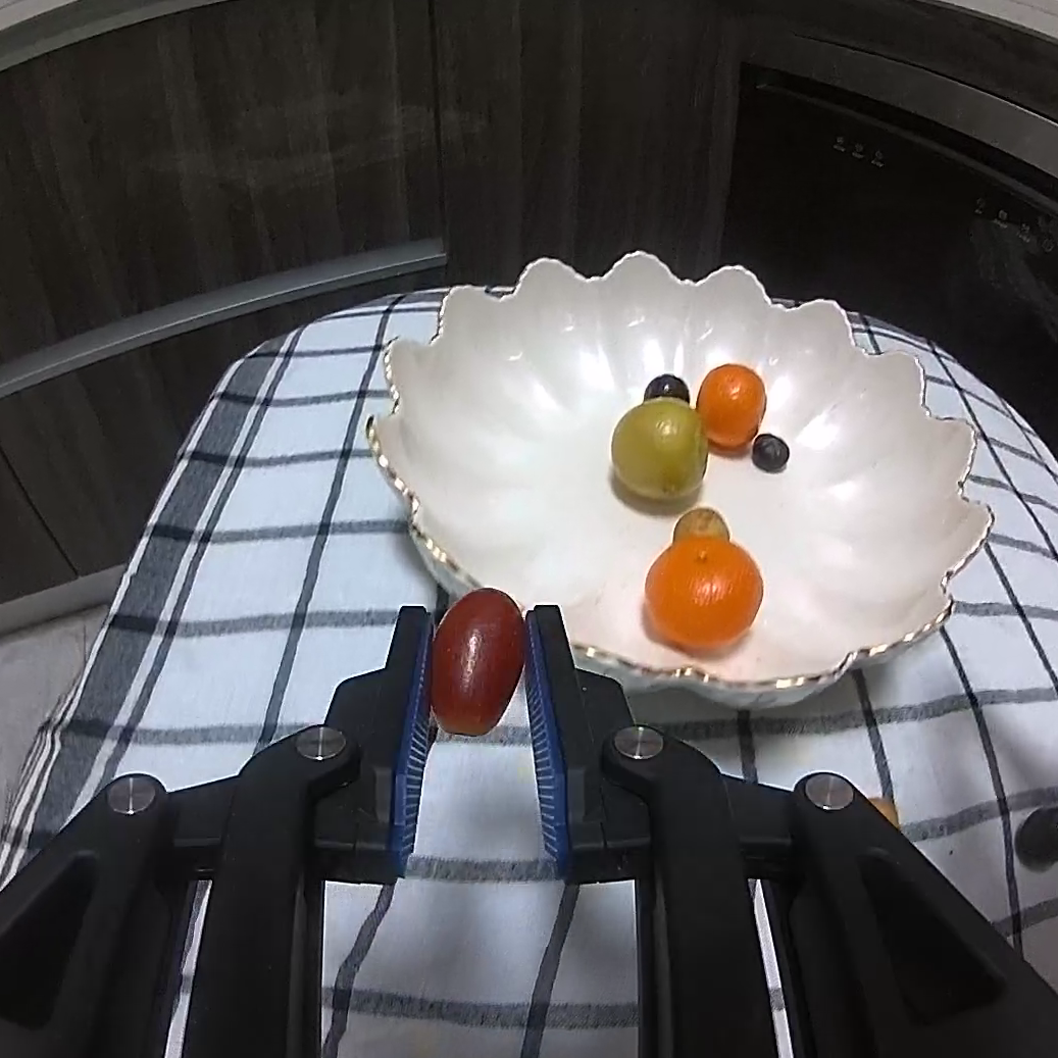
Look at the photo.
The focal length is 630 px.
Rebuilding this photo as paper cutout layers, should the red oval fruit seen at (476,675) be placed in front of the green round fruit seen at (657,450)?
yes

Which appears later when sweeping across the photo from right to left, the red oval fruit seen at (476,675) or the green round fruit seen at (657,450)?
the red oval fruit

